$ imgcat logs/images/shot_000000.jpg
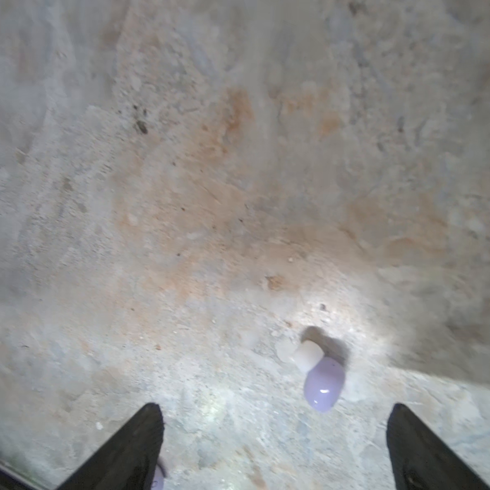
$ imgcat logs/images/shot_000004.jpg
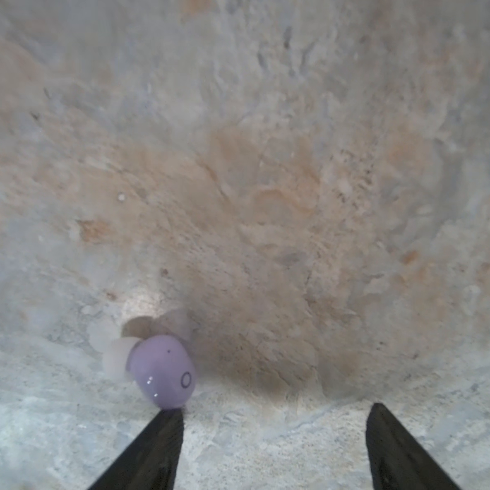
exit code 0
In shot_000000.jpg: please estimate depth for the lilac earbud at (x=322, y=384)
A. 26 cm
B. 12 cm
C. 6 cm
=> B.
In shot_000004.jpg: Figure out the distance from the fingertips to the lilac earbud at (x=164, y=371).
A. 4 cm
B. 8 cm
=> A.
